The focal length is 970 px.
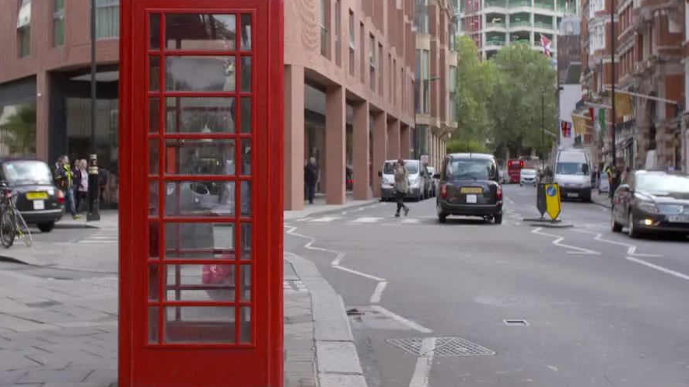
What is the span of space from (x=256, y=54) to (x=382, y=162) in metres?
45.4

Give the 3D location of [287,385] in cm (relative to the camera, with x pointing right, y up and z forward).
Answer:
(-35, -118, 598)

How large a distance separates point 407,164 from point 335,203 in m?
9.31

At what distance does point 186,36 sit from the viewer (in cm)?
512

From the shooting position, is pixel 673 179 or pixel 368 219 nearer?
pixel 673 179

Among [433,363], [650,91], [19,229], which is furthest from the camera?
[650,91]

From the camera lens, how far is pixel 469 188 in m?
24.8

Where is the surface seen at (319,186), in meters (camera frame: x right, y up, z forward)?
(-1.41, 0.41, 53.94)

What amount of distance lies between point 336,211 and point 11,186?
14137 millimetres

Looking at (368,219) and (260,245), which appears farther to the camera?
(368,219)

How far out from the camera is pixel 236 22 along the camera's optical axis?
16.7 feet

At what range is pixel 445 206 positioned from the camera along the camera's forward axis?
82.3 feet

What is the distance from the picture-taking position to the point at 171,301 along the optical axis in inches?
206

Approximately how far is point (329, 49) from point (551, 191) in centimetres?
1234

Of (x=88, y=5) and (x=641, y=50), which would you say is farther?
(x=641, y=50)

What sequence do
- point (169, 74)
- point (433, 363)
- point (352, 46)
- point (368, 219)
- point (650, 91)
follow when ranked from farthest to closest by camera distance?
point (650, 91) > point (352, 46) > point (368, 219) > point (433, 363) > point (169, 74)

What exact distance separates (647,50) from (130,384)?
180ft

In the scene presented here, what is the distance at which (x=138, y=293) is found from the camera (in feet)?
16.9

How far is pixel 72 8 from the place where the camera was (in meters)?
29.4

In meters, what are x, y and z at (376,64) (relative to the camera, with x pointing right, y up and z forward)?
(1.61, 6.48, 48.41)

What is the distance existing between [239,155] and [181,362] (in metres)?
1.18

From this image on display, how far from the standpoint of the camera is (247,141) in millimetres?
5133

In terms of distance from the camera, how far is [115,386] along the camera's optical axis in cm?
580
